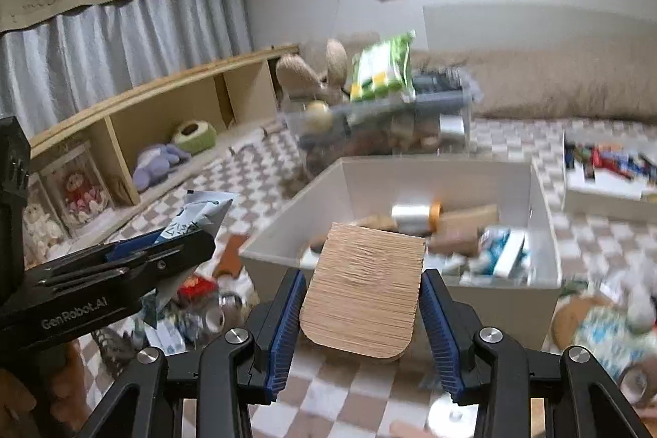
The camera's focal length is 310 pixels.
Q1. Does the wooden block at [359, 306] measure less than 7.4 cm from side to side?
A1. Yep.

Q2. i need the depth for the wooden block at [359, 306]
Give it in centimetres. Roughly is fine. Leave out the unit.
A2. 11

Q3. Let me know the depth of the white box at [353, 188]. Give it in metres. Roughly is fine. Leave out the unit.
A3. 0.52

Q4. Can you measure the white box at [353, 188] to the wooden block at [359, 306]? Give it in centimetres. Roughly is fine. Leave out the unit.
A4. 42

